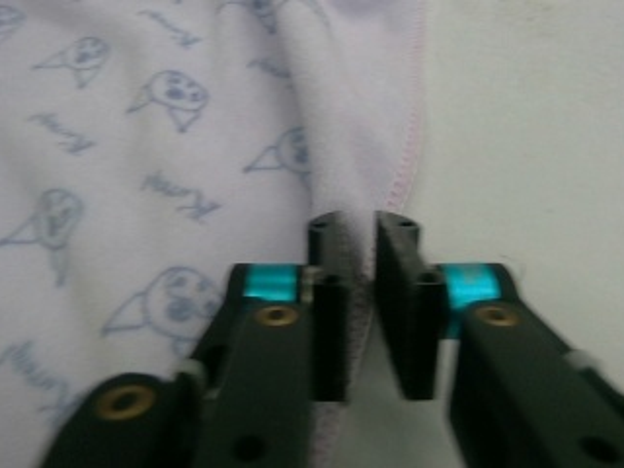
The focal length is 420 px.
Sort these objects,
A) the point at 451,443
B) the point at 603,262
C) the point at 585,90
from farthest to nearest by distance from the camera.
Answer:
the point at 585,90 → the point at 603,262 → the point at 451,443

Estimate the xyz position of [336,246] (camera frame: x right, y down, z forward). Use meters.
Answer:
(0.005, 0.003, 0.086)

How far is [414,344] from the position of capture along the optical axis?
0.252 feet

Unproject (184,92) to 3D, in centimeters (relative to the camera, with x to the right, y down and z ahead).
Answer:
(-4.4, -4.9, 14.7)

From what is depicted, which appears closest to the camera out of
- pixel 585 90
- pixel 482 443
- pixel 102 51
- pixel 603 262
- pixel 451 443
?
pixel 482 443

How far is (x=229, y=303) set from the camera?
0.248ft

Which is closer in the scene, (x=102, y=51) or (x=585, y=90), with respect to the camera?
(x=585, y=90)

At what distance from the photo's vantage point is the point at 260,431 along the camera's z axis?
47 mm

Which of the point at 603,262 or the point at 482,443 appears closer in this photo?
the point at 482,443

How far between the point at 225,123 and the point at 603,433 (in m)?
0.12

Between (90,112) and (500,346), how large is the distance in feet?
0.47

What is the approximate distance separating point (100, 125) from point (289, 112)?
0.06 m

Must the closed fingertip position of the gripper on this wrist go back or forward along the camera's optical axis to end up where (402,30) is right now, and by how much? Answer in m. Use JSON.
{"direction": "forward", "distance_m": 0.045}

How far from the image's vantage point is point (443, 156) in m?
0.13

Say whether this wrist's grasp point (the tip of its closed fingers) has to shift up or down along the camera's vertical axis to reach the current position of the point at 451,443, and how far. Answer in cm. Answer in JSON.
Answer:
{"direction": "down", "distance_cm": 3.7}

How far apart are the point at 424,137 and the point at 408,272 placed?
56 millimetres

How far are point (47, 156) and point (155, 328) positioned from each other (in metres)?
0.07

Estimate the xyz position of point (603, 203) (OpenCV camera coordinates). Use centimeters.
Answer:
(8.4, -0.9, 12.0)

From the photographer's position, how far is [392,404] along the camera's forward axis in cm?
9.0

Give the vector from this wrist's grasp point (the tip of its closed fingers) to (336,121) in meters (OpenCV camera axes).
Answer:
(-0.003, -0.040, 0.008)

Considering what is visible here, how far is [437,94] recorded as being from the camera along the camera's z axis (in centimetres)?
14.0

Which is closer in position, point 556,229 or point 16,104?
point 556,229

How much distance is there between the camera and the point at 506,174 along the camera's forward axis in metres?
0.13

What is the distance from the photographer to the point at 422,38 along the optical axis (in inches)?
6.08

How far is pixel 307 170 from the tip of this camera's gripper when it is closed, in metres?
0.03

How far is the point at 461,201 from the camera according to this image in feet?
0.40

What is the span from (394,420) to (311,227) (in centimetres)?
4.6
